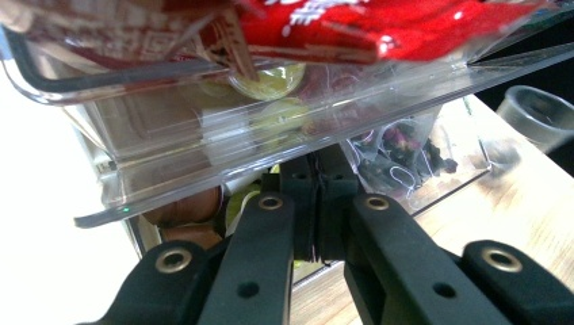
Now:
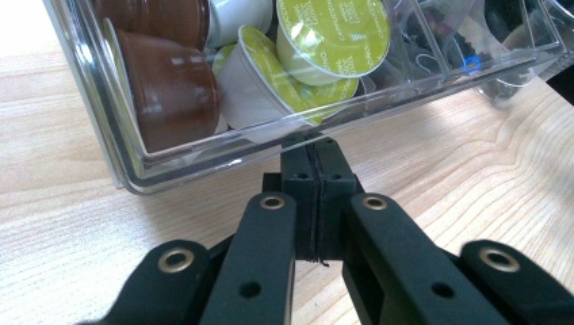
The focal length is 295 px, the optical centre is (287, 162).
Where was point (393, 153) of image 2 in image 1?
hidden
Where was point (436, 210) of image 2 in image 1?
hidden
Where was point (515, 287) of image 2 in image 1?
on the gripper
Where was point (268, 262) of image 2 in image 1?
on the gripper
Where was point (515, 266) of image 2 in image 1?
on the gripper
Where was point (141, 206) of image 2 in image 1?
hidden
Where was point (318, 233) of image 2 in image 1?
moved
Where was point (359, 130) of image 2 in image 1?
hidden
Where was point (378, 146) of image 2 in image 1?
hidden
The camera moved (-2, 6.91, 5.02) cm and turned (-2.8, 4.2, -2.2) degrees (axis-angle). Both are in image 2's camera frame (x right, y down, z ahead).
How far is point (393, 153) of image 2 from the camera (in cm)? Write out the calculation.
In image 1: hidden, so can't triangulate
Depth by eye ≈ 22.6 cm
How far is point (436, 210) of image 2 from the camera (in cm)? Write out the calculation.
In image 1: hidden, so can't triangulate
Depth by eye ≈ 20.9 cm
